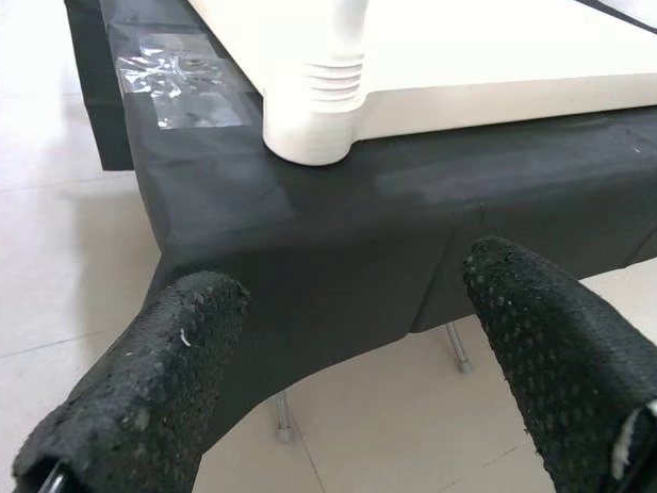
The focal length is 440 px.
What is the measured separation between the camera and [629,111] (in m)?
0.418

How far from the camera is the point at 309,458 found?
0.810 meters

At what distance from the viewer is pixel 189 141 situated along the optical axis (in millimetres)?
270

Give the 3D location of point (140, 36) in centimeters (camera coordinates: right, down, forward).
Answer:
(-16.4, -18.3, 37.5)

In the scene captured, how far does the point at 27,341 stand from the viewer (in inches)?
33.88

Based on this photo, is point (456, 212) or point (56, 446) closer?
point (56, 446)

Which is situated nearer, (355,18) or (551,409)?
(551,409)

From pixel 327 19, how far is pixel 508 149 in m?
0.176

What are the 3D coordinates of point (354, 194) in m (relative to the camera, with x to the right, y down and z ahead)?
(0.015, -0.030, 0.252)

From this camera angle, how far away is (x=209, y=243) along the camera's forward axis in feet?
0.703

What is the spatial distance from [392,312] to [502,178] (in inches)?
4.63

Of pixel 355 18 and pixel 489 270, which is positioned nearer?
pixel 489 270

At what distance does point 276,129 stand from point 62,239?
1.007 m

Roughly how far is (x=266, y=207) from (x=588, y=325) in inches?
7.33

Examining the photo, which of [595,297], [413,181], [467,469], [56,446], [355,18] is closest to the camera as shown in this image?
[56,446]

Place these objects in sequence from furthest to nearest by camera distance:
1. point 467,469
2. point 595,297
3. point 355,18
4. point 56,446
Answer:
point 467,469, point 355,18, point 595,297, point 56,446

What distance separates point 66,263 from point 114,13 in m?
0.765

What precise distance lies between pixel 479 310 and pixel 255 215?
0.509 ft

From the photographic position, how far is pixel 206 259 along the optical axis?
212 mm

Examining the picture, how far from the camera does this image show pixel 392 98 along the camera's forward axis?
0.920 ft

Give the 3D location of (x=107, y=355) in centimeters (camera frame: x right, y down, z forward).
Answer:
(-3.4, 1.7, 6.6)

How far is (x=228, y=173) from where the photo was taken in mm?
251

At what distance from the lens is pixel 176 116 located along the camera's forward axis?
28.8 cm
